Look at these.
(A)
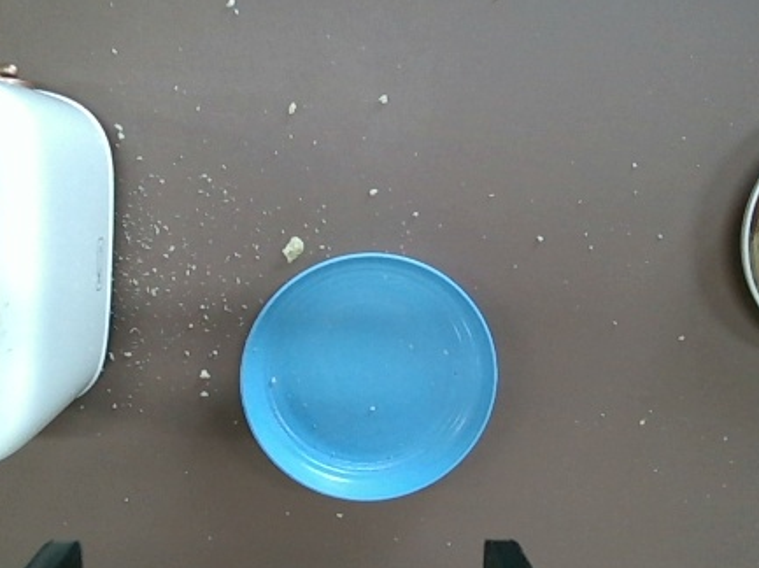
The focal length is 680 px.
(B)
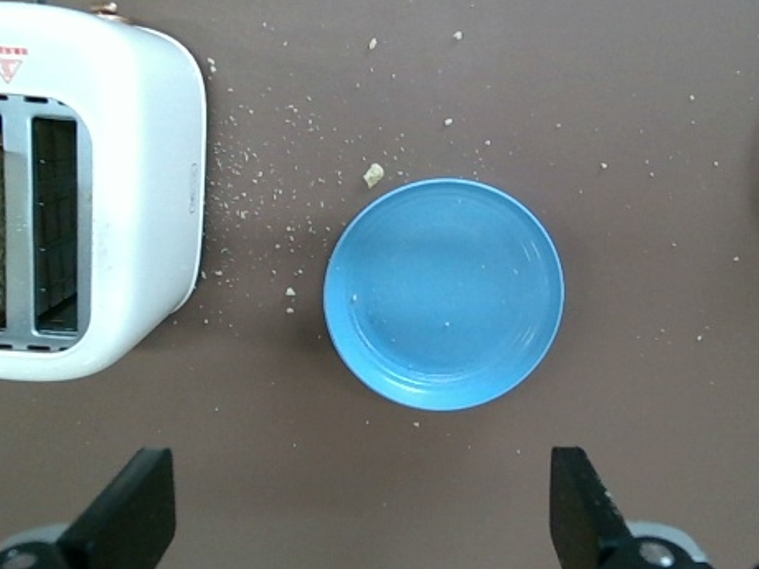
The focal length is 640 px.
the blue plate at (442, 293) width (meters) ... 0.199
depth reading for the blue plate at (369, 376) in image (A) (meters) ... 0.541
